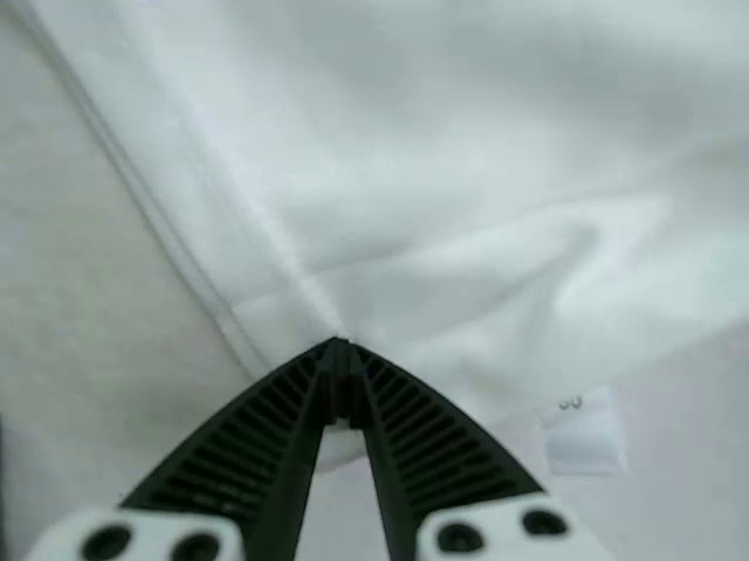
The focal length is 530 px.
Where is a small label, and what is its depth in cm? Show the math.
Location: (579, 428)
Endpoints: (542, 439), (624, 429)
Apparent span = sqrt((624 - 542)**2 + (439 - 429)**2) = 83 px
Actual span ~ 1.9 cm
Depth = focal length * actual span / apparent span = 530 * 1.9 / 83 = 12.1 cm
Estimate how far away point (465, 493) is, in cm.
7.9
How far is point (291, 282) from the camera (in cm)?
12.5
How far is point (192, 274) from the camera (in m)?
0.117
